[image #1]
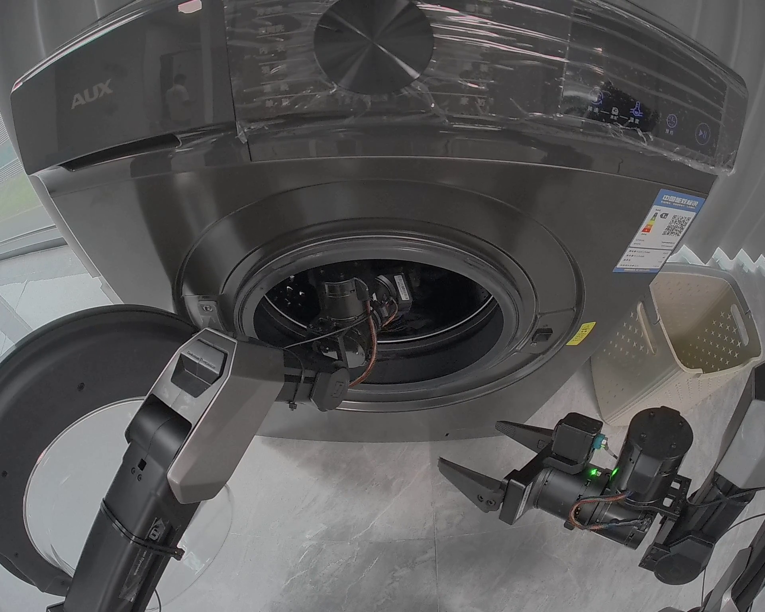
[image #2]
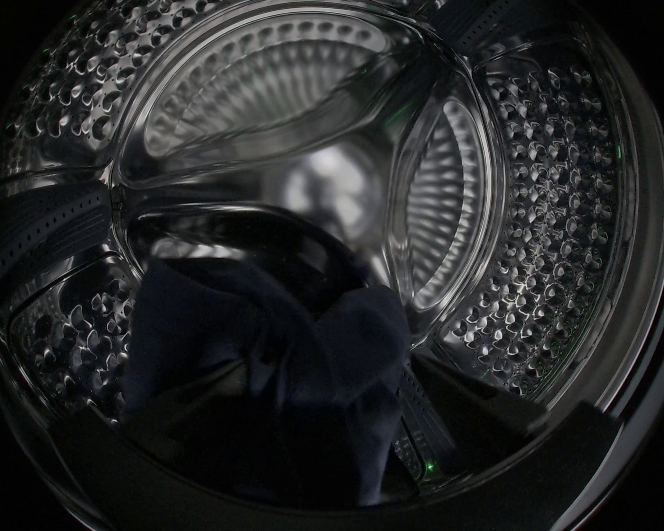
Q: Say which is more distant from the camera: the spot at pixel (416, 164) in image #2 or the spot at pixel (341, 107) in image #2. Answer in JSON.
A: {"result": "spot at pixel (416, 164) in image #2"}
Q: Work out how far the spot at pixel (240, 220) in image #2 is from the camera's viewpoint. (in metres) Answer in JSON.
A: {"result_m": 0.14}
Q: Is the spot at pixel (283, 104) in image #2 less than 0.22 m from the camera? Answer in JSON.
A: {"result": true}
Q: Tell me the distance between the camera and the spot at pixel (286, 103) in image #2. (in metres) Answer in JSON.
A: {"result_m": 0.12}
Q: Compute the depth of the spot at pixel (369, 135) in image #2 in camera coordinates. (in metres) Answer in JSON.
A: {"result_m": 0.13}
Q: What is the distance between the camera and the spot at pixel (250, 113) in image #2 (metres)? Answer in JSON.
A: {"result_m": 0.12}
